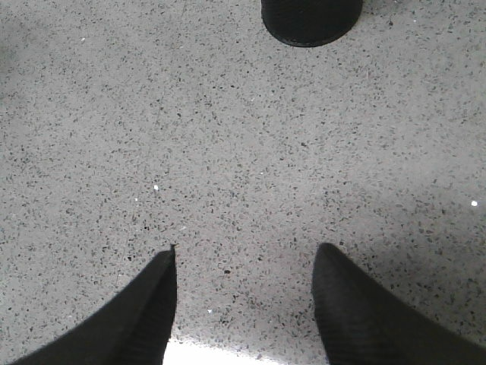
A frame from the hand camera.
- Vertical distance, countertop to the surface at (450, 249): 0.000 m
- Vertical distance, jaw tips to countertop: 0.134 m
